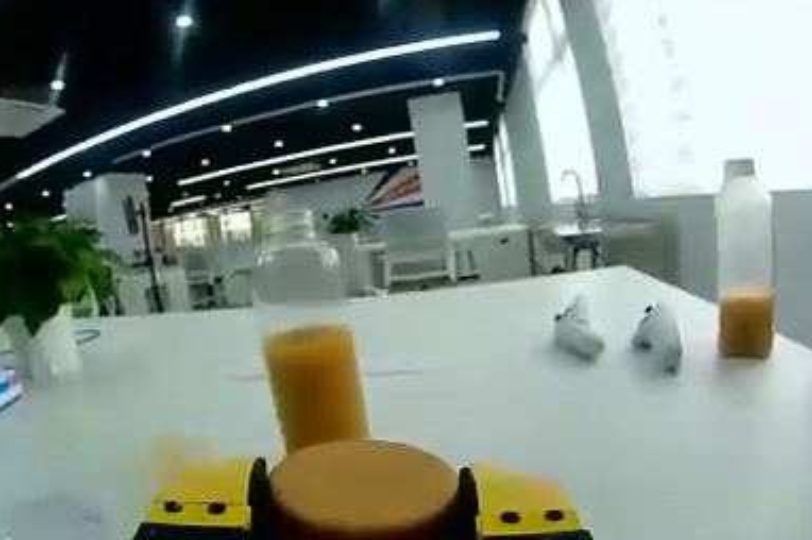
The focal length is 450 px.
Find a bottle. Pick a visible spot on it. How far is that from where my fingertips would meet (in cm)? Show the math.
Where the fingertips would meet: at (413, 434), depth ≈ 12.8 cm
Bottle: at (296, 277), depth ≈ 28.8 cm
Forward = object depth - fingertip depth = 28.8 - 12.8 = 16.0 cm
Right of the fingertips ≈ -6.2 cm
Down from the fingertips ≈ -3.8 cm
Total distance = √(forward² + right² + down²) = √(16.0² + (-6.2)² + (-3.8)²) = 17.6 cm
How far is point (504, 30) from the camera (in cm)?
399.0
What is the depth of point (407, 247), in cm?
313.0
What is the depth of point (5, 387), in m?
0.503
